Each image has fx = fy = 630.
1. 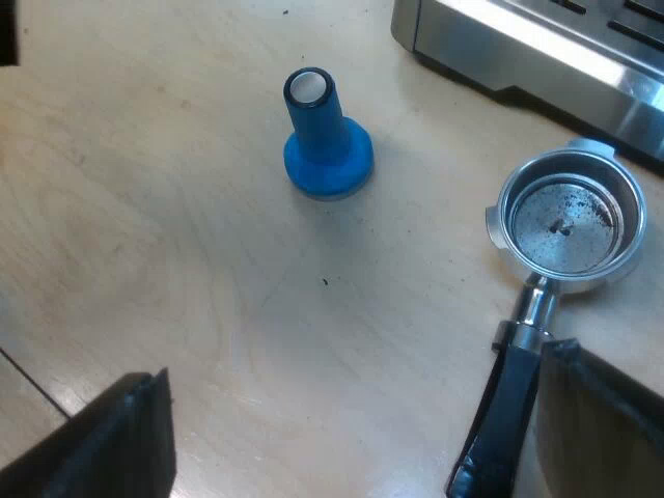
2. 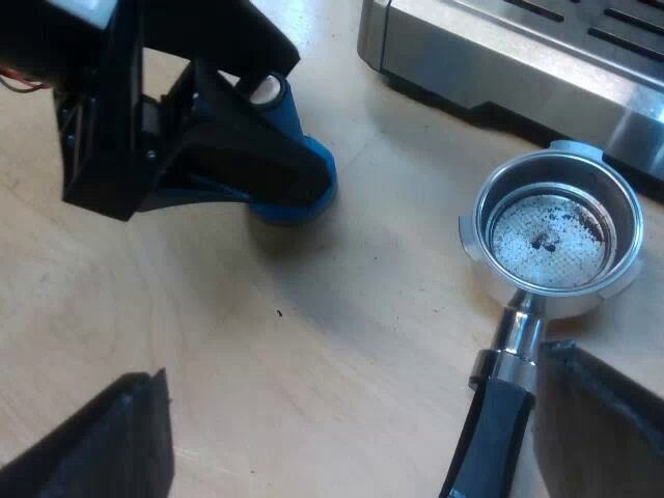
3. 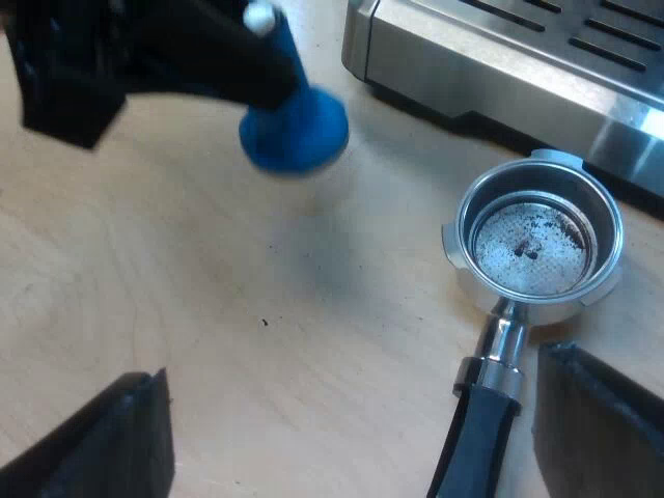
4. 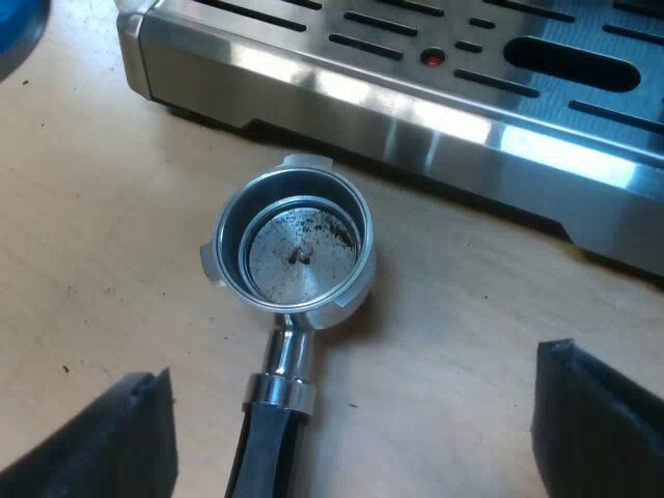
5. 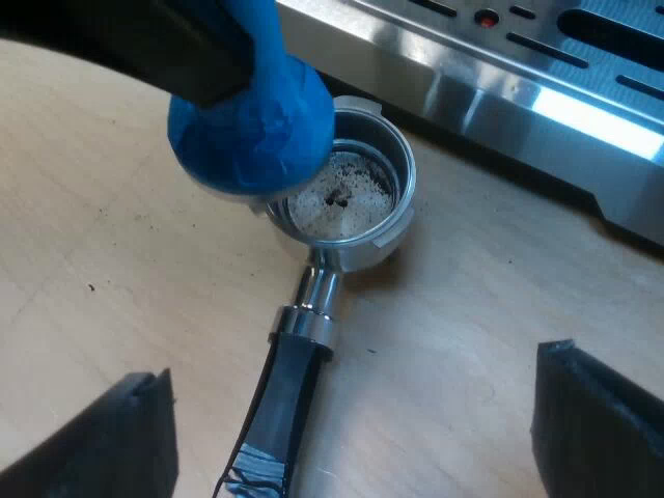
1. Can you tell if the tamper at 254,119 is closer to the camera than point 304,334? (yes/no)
yes
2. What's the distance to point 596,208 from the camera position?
Measured from the camera, point 596,208 is 298mm away.
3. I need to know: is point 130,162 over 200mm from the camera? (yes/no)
yes
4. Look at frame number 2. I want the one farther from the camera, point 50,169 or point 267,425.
Between point 267,425 and point 50,169, the one that lies farther from the camera is point 50,169.
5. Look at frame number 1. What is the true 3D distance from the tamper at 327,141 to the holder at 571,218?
The straight-line distance between the tamper at 327,141 and the holder at 571,218 is 125mm.
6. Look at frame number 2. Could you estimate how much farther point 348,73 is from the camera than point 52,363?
The distance from the camera to point 348,73 minus the distance to point 52,363 comes out to 74mm.
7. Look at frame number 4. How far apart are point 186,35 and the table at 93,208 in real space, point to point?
The table at 93,208 lies at a distance from point 186,35 of about 99mm.
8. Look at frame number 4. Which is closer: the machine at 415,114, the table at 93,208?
Measured from the camera, the closer of the machine at 415,114 and the table at 93,208 is the machine.
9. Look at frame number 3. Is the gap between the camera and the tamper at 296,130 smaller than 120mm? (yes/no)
no
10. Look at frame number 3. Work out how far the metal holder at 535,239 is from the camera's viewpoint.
The range from the camera to the metal holder at 535,239 is 254mm.
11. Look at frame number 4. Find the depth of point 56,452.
By my estimate, point 56,452 is 76mm from the camera.
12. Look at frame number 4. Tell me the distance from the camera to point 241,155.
The distance from the camera to point 241,155 comes out to 335mm.
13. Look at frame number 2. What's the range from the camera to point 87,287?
The distance between the lens and point 87,287 is 314mm.
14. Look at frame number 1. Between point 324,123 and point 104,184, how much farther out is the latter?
The range offset of point 104,184 beyond point 324,123 is 69mm.
